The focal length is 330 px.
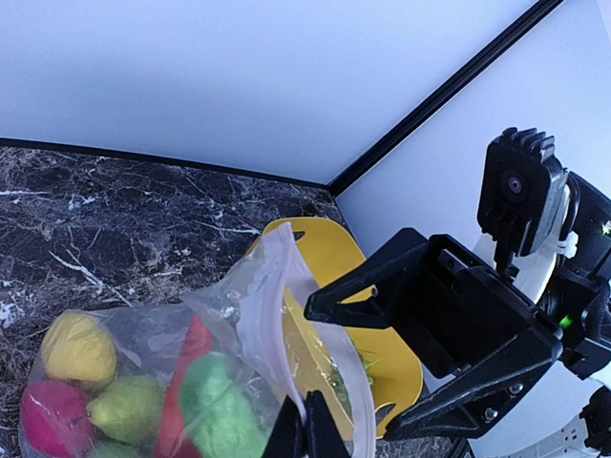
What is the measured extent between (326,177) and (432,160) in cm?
28.0

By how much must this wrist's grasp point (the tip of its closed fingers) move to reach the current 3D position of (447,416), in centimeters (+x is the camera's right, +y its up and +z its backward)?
(6.6, -3.0, -2.9)

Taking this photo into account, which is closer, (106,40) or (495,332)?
(495,332)

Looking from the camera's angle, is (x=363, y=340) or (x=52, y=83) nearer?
(x=52, y=83)

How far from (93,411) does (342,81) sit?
61.5 centimetres

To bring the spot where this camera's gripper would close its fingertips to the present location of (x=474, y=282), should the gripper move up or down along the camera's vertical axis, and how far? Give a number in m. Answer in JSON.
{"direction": "up", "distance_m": 0.027}

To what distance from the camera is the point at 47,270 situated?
0.30 meters

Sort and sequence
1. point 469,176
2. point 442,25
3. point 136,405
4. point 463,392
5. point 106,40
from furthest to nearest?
point 469,176 → point 442,25 → point 106,40 → point 136,405 → point 463,392

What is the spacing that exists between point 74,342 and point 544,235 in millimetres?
354

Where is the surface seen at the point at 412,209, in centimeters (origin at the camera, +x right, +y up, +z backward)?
(28.3, 5.1, -76.9)

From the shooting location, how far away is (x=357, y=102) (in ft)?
2.10

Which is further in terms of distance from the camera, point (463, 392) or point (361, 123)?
point (361, 123)

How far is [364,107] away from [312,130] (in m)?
0.13

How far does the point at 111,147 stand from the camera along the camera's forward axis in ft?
1.54

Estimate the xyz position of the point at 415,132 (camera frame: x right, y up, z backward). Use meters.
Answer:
(0.298, 0.248, -0.765)

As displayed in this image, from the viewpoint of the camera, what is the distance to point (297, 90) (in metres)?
0.55

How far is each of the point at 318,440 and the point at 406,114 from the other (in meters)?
0.80

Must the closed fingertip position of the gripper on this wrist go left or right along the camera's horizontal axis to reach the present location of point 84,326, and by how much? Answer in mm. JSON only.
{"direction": "left", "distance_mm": 207}

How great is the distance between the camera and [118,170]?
1.453ft

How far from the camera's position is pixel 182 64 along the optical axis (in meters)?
0.41

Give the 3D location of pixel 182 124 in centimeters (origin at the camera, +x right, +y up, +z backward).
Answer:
(-19.0, 17.6, -50.3)

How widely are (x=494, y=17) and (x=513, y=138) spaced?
2.244ft

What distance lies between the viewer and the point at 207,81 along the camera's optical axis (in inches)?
17.84

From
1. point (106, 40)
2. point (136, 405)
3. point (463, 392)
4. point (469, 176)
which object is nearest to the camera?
point (463, 392)

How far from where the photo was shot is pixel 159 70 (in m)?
0.40

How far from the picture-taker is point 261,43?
431 millimetres

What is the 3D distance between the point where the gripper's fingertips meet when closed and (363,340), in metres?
0.47
